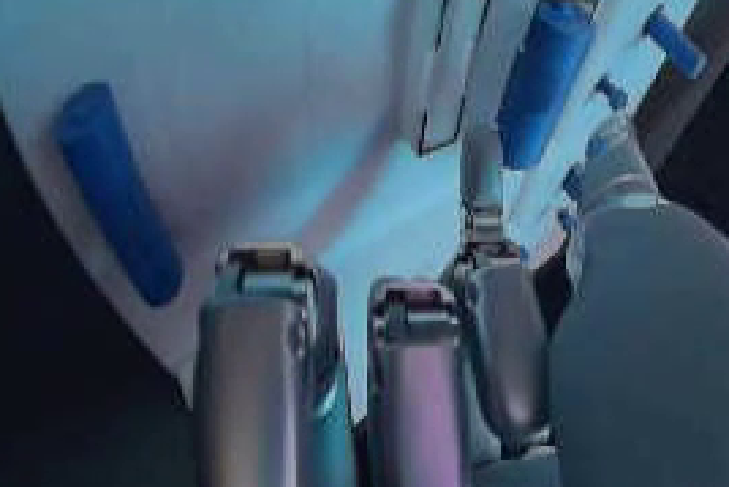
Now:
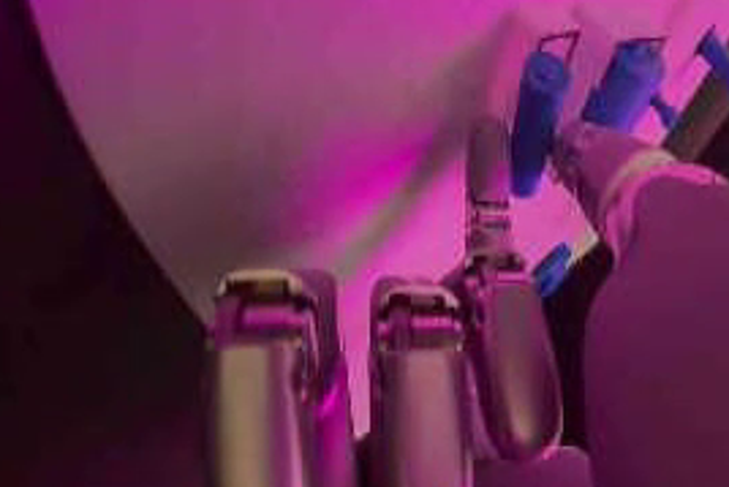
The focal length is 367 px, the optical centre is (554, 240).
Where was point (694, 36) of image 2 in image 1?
[640, 12]
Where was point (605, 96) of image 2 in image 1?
[531, 57]
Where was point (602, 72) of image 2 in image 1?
[524, 31]
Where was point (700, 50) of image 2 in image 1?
[648, 29]
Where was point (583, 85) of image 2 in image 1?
[506, 48]
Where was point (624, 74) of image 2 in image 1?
[549, 33]
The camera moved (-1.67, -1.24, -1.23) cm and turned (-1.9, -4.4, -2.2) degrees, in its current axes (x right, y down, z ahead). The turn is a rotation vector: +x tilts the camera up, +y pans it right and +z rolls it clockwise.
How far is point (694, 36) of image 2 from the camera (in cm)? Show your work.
In image 1: (640, 12)
Lens distortion: too large to triangulate
Depth ≈ 22.6 cm
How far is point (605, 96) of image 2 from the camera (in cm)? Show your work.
In image 1: (531, 57)
Lens distortion: too large to triangulate
Depth ≈ 13.7 cm
